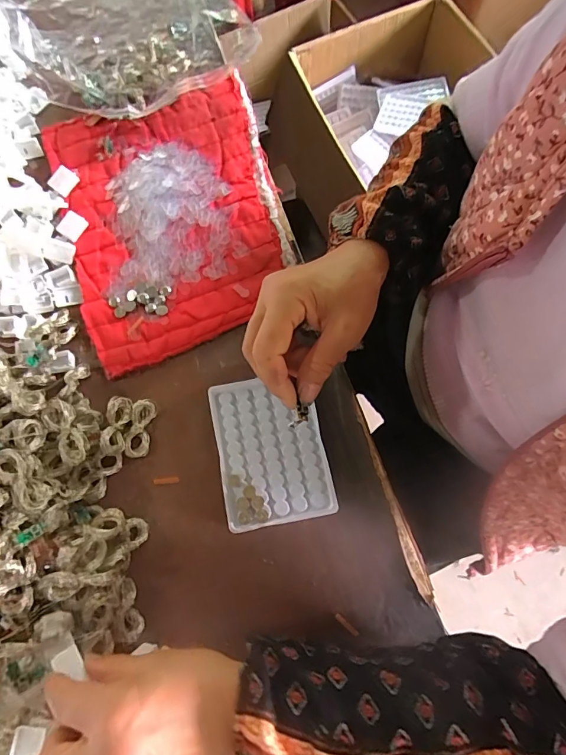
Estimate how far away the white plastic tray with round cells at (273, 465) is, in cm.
38.2
